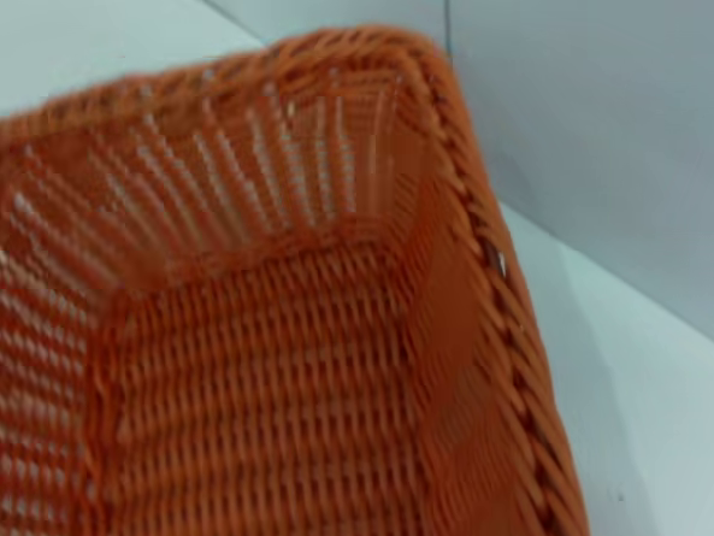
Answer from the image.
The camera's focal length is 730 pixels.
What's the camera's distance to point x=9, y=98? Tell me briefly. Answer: Roughly 48.7 cm.
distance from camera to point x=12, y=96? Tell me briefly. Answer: 48.7 cm.
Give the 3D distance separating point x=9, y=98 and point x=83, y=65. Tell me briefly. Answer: About 5.2 cm apart.
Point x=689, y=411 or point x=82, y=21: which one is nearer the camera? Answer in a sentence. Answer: It looks like point x=689, y=411 is nearer.
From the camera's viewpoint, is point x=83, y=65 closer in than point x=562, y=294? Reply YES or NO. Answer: NO
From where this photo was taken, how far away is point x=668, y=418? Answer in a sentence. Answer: I'd estimate 31.7 cm.
